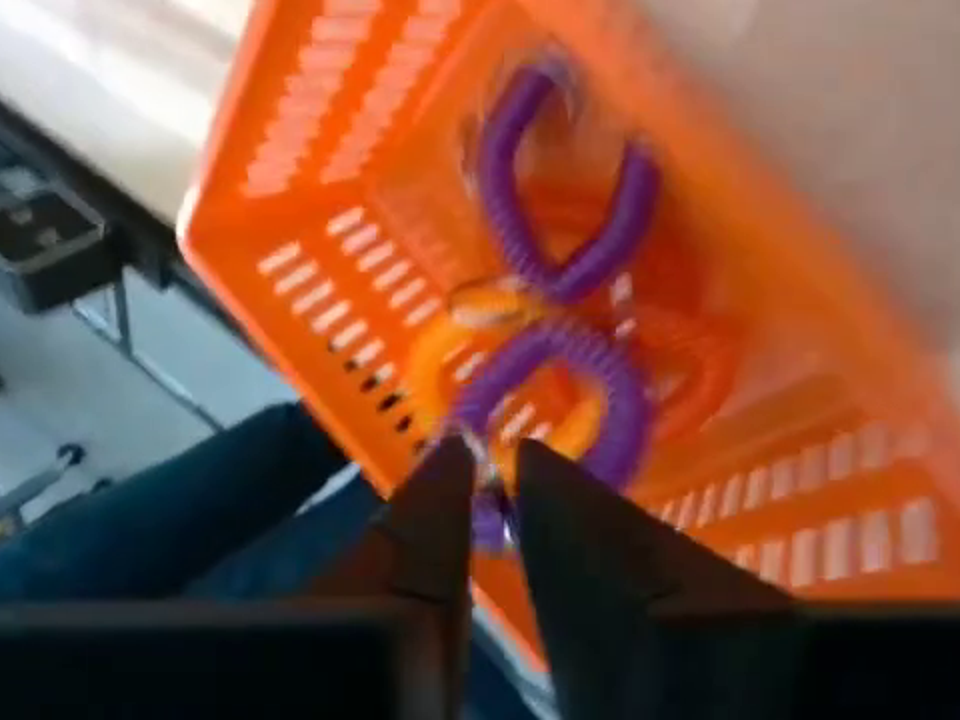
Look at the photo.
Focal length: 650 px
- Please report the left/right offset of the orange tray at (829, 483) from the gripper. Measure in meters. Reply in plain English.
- The side offset from the fingertips to the orange tray works out to 0.07m right.
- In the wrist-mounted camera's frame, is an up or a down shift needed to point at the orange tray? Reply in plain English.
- From the wrist cam's viewpoint, getting the tool on the orange tray means going down.
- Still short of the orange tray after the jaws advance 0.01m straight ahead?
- yes
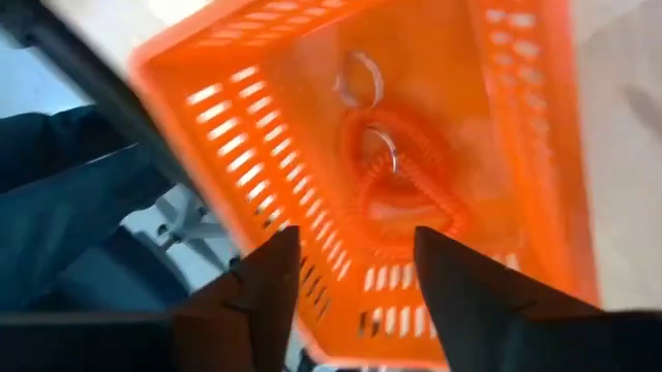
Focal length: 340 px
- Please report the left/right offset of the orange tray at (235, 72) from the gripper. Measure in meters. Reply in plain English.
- The side offset from the fingertips to the orange tray works out to 0.05m left.
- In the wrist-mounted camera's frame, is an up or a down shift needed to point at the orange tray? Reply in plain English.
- From the wrist cam's viewpoint, getting the tool on the orange tray means going up.
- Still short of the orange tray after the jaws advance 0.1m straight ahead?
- no
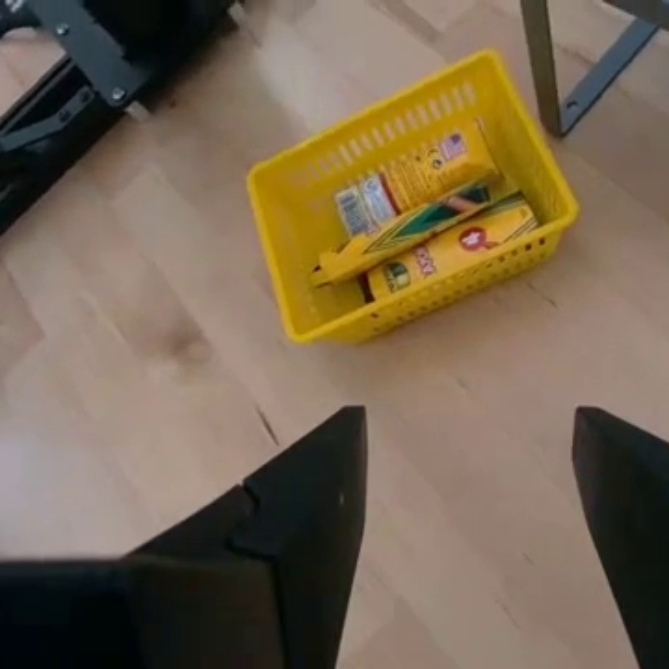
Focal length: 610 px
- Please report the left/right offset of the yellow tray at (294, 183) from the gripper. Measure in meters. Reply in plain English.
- The side offset from the fingertips to the yellow tray works out to 0.08m left.
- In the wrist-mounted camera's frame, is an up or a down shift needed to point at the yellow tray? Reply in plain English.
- From the wrist cam's viewpoint, getting the tool on the yellow tray means going up.
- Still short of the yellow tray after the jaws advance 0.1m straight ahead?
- yes
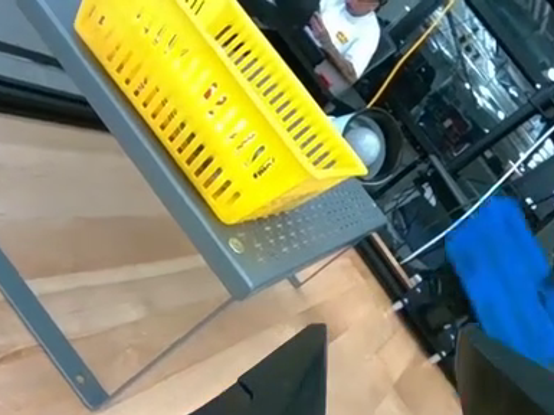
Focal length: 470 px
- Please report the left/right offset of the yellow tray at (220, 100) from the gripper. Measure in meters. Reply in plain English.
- The side offset from the fingertips to the yellow tray at (220, 100) works out to 0.07m left.
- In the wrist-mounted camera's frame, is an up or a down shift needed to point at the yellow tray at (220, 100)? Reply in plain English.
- From the wrist cam's viewpoint, getting the tool on the yellow tray at (220, 100) means going up.
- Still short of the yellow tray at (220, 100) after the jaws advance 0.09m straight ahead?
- yes
